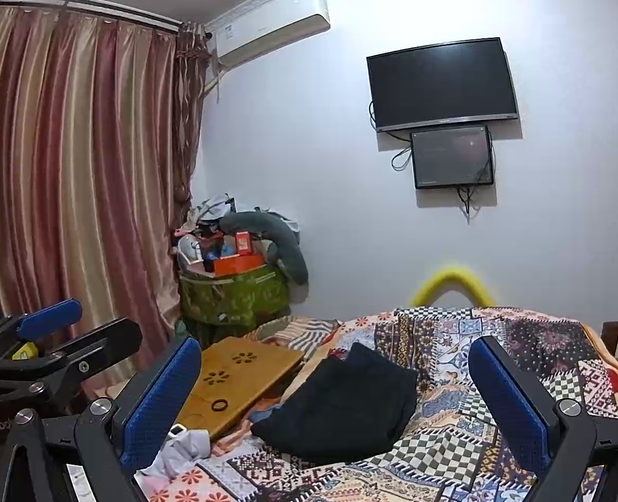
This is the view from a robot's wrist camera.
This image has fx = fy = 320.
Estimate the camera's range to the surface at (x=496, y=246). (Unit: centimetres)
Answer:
The surface at (x=496, y=246) sits about 138 centimeters away.
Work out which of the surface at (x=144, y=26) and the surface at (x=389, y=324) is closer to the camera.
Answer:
That would be the surface at (x=389, y=324).
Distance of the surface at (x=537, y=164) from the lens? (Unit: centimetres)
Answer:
Approximately 120 centimeters.
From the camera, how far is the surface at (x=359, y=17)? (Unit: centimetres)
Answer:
I'd say 148 centimeters.
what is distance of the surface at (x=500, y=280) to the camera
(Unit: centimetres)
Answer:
140 centimeters, roughly.
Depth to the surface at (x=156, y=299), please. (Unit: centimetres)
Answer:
Maybe 176 centimeters.
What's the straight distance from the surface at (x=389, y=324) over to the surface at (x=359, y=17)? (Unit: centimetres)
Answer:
About 167 centimeters.
